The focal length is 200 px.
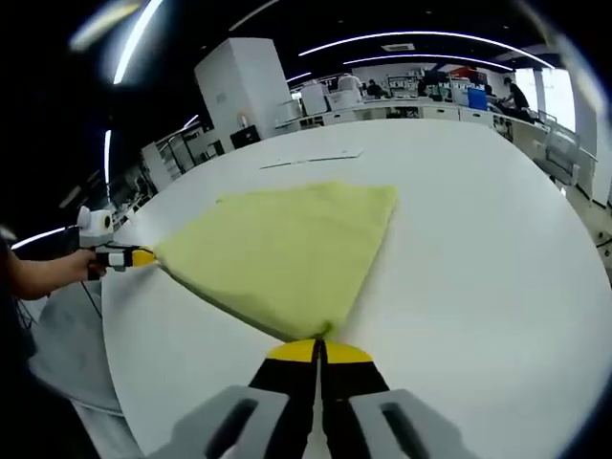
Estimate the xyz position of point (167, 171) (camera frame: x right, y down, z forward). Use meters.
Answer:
(-4.365, -2.206, 4.478)

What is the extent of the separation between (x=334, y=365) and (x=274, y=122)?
3.13 meters

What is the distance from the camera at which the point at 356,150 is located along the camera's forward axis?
43.5 centimetres

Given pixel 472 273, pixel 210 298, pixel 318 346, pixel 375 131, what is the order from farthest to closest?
pixel 375 131, pixel 210 298, pixel 472 273, pixel 318 346

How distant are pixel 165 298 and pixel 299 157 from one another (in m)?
0.46

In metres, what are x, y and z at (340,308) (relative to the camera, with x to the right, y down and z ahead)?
(0.017, 0.043, 0.133)

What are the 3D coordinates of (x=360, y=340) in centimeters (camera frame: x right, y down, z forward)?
(2.9, 6.2, 12.0)

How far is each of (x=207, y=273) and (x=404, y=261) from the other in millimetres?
207

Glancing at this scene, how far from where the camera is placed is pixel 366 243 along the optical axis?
0.18m

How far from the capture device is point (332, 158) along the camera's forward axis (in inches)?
16.86

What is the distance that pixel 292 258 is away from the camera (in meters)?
0.18

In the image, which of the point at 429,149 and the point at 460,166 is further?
the point at 429,149

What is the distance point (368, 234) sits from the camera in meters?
0.18

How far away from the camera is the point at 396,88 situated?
426.1cm

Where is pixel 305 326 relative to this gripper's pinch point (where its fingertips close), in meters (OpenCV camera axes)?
(-0.018, -0.001, 0.001)

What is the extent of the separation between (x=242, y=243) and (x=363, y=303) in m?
0.16

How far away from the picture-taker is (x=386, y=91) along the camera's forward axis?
379.5 centimetres

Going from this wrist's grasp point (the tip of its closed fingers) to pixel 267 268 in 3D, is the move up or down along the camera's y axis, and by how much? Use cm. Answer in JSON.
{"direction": "up", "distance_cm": 3.5}

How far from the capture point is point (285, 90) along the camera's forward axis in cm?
256.0

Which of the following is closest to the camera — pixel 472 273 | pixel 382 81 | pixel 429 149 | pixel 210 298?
pixel 472 273

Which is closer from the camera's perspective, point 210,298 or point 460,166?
point 210,298

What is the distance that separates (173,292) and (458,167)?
0.48 m

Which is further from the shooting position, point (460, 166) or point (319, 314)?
point (460, 166)

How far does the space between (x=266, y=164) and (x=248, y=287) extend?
479 mm

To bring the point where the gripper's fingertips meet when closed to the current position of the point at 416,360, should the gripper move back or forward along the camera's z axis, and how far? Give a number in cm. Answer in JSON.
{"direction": "back", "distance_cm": 3.0}

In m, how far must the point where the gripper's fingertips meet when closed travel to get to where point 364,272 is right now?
0.05

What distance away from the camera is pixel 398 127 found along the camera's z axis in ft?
1.91
